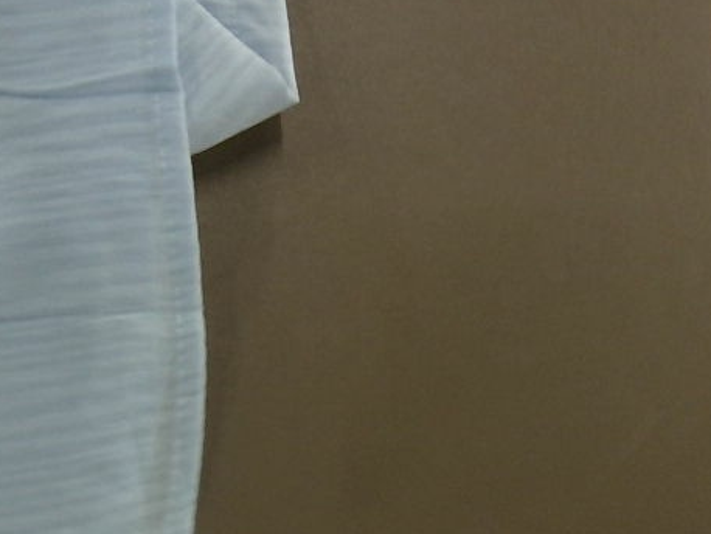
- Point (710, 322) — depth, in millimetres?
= 226
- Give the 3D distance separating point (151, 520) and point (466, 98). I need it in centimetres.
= 14.7
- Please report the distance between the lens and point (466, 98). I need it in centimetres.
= 21.6
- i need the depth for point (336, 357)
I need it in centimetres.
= 19.7
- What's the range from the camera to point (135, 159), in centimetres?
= 18.6
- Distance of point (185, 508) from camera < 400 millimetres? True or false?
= true
